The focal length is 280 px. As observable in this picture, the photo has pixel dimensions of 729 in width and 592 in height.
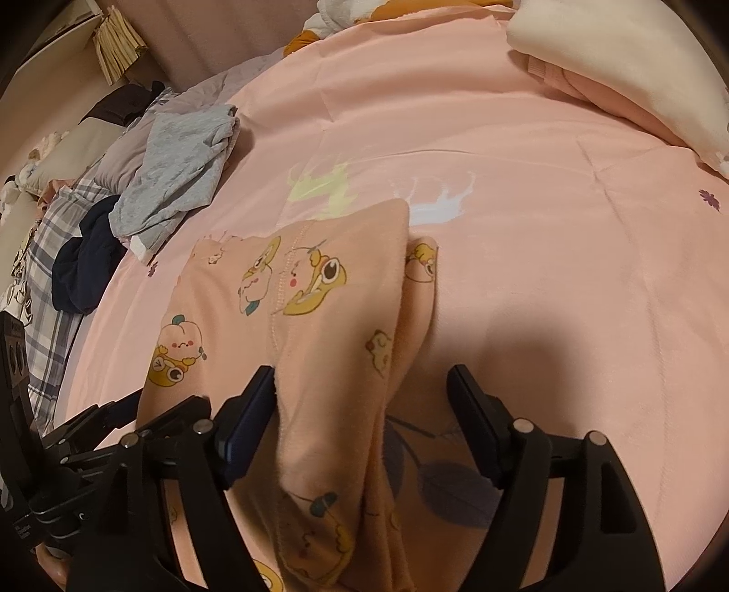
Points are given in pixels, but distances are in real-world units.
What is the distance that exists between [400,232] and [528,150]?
0.444 ft

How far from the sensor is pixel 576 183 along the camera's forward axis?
126mm

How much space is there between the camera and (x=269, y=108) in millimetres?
300

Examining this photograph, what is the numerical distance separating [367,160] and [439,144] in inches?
2.38

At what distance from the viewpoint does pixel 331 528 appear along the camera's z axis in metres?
0.062

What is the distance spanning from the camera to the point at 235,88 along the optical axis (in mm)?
623

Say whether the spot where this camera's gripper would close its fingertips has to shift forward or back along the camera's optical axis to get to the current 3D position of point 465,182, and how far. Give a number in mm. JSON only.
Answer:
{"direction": "forward", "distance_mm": 28}

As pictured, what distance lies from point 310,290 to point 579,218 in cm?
14.5

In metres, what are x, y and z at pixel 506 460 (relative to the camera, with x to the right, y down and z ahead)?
(0.039, 0.045, 0.061)

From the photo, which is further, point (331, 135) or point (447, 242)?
point (331, 135)

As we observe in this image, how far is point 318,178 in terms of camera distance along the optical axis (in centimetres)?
22.4

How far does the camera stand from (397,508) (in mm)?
88

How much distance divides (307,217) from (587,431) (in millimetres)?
212

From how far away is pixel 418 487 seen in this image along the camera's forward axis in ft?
0.297

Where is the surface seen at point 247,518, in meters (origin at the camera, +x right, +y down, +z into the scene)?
(-0.048, 0.089, 0.079)

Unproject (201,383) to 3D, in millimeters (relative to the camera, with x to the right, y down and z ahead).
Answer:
(-96, 49, 137)

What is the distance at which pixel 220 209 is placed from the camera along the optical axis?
0.281m

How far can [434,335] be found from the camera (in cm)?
12.0

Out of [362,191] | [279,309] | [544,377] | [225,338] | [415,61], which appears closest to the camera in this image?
[544,377]

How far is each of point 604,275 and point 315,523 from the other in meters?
0.156

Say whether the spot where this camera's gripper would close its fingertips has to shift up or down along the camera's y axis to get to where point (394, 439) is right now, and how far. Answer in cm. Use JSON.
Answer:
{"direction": "down", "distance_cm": 2.1}

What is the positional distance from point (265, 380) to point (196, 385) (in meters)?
0.079

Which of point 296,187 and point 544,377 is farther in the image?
point 296,187

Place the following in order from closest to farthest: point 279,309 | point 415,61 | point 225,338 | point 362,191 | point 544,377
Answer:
point 544,377 → point 279,309 → point 225,338 → point 362,191 → point 415,61

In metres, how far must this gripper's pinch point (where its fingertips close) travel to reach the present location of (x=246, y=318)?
0.068

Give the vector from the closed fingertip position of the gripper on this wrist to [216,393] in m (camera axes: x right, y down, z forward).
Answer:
(-0.083, 0.015, 0.001)

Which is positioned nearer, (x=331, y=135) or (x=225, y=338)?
(x=225, y=338)
